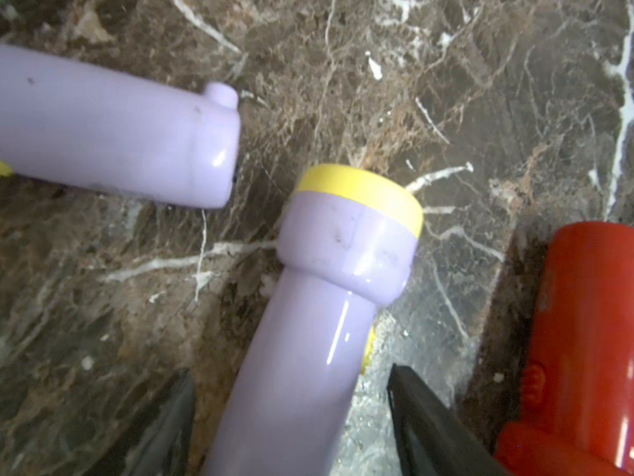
Operator: Along the camera's left-right direction, which way would the lilac flashlight at (329,295) have to move to get farther from the red flashlight at (592,341): left or right?
Robot: left
Operator: On the horizontal interval spanning the centers of the red flashlight at (592,341) and the lilac flashlight at (329,295), which end, left or right, is the red flashlight at (592,341) at?
Robot: right
